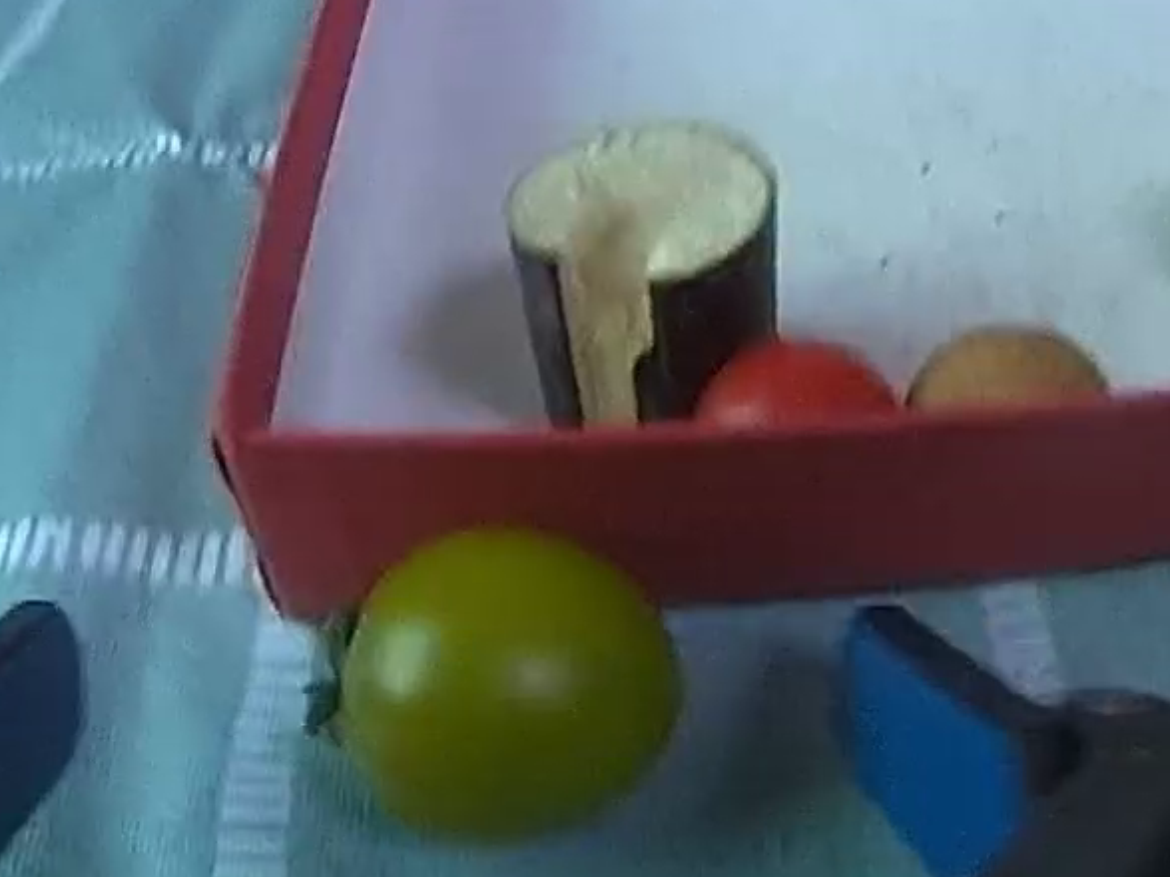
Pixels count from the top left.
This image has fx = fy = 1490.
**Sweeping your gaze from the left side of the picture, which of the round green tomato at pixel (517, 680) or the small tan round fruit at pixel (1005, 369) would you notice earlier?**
the round green tomato

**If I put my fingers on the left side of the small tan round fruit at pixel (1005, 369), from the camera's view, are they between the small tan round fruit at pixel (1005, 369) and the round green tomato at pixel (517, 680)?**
yes

